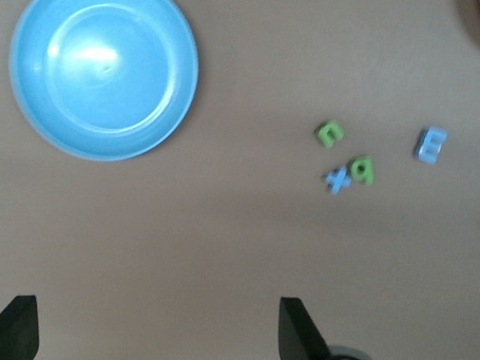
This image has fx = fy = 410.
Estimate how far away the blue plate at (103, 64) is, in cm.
43.9
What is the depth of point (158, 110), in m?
0.461
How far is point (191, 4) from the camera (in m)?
0.448
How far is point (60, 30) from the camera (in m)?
0.446
